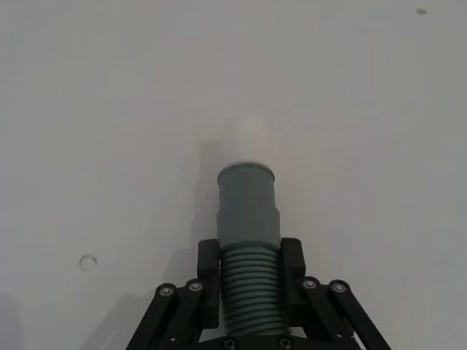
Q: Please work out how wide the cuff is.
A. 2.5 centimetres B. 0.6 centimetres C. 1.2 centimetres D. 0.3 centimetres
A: A.
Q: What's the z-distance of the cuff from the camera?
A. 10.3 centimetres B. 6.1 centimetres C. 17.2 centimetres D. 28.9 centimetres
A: C.
